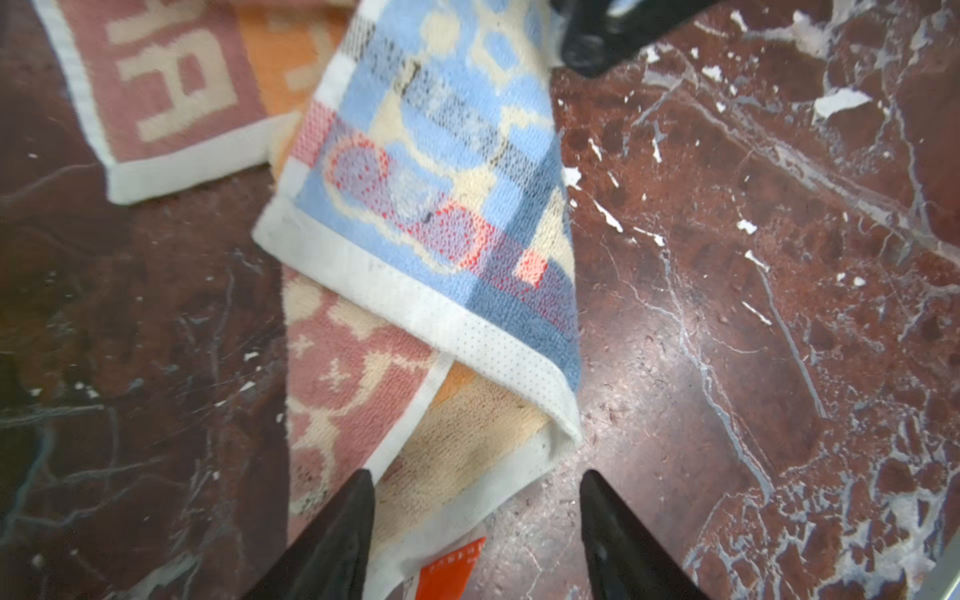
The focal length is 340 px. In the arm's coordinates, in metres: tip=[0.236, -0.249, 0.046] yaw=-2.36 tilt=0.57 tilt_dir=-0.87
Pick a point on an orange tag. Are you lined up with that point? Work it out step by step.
Orange tag: at (445, 578)
Going straight down, the gripper lands at: (470, 443)
Gap right in the image ≈ -0.009 m
Gap up in the image ≈ -0.040 m
Image right, in the arm's axes = (cos(yaw), sin(yaw)) = (cos(-2.36), sin(-2.36)) = (-0.710, -0.704)
Image up, in the arm's axes = (-sin(yaw), cos(yaw)) = (0.704, -0.710)
Move = gap right × image right + gap up × image up = -0.009 × (-0.710, -0.704) + (-0.040) × (0.704, -0.710) = (-0.022, 0.035) m
Goal = tip + move = (0.236, -0.249) + (-0.022, 0.035) = (0.214, -0.214) m
Distance to move = √((-0.022)² + 0.035²) = 0.041 m
Lined up (within 0.02 m)? 0.041 ≥ 0.02, so no
